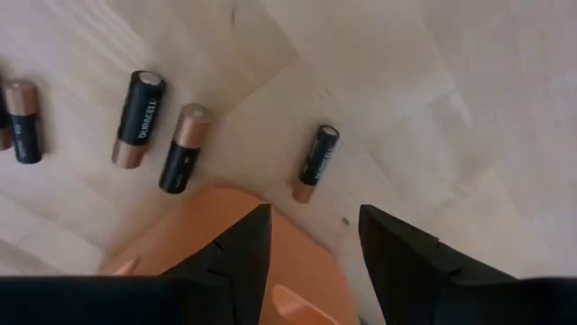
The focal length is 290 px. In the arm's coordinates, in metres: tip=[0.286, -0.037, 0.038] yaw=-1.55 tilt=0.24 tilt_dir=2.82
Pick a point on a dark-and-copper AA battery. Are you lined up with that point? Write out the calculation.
Dark-and-copper AA battery: at (327, 134)
Going straight down, the gripper lands at: (319, 158)
Gap right in the picture ~ 0.003 m
Gap up in the picture ~ 0.013 m
Picture right, in the arm's axes = (cos(yaw), sin(yaw)) = (cos(-1.55), sin(-1.55)) = (0.021, -1.000)
Picture up, in the arm's axes = (-sin(yaw), cos(yaw)) = (1.000, 0.021)
Move = gap right * picture right + gap up * picture up = 0.003 * (0.021, -1.000) + 0.013 * (1.000, 0.021) = (0.013, -0.003) m
New position = tip + move = (0.286, -0.037) + (0.013, -0.003) = (0.299, -0.040) m
Length of the move = sqrt(0.013**2 + (-0.003)**2) = 0.013 m
Lined up (within 0.02 m)? 0.013 < 0.02, so yes
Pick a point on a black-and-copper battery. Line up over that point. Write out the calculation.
Black-and-copper battery: at (147, 87)
Going straight down, the gripper lands at: (319, 158)
Gap right in the picture ~ -0.074 m
Gap up in the picture ~ 0.035 m
Picture right, in the arm's axes = (cos(yaw), sin(yaw)) = (cos(-1.55), sin(-1.55)) = (0.021, -1.000)
Picture up, in the arm's axes = (-sin(yaw), cos(yaw)) = (1.000, 0.021)
Move = gap right * picture right + gap up * picture up = -0.074 * (0.021, -1.000) + 0.035 * (1.000, 0.021) = (0.033, 0.075) m
New position = tip + move = (0.286, -0.037) + (0.033, 0.075) = (0.319, 0.038) m
Length of the move = sqrt(0.033**2 + 0.075**2) = 0.082 m
Lined up before moving (within 0.02 m)? 0.082 >= 0.02, so no
